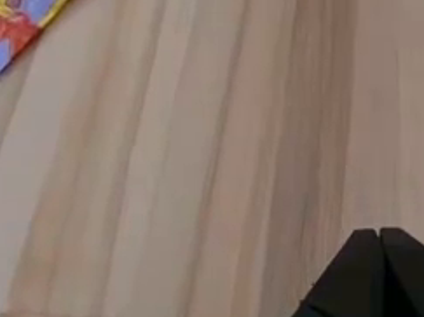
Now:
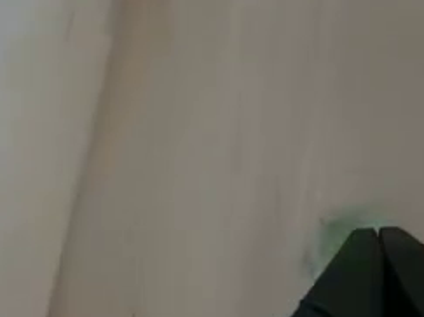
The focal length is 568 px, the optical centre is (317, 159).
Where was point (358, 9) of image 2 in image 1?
out of view
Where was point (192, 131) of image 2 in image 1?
out of view
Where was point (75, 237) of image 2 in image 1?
out of view
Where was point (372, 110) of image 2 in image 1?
out of view
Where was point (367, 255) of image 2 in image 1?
on the gripper
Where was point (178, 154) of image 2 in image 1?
out of view
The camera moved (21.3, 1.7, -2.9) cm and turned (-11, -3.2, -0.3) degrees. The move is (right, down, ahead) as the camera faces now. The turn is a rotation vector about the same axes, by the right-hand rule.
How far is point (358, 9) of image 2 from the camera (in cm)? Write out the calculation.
Same point in image 1: out of view, so can't triangulate
Depth by eye ≈ 20.5 cm
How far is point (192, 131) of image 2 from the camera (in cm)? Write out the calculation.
Same point in image 1: out of view, so can't triangulate
Depth by eye ≈ 19.9 cm
